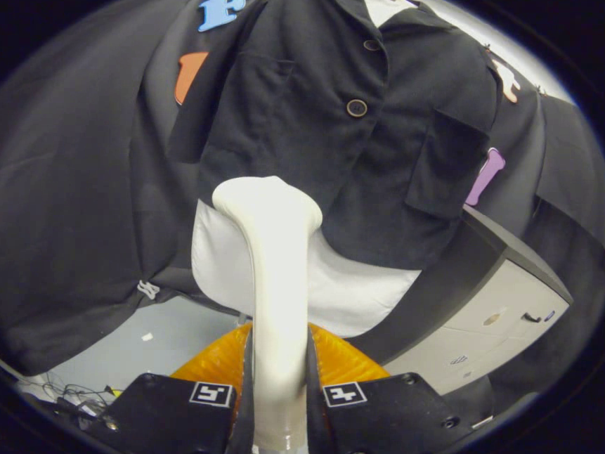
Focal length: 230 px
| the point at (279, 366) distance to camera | 9.4 cm |
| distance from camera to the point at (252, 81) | 20.7 cm |
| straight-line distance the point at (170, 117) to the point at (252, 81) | 71.2 cm |
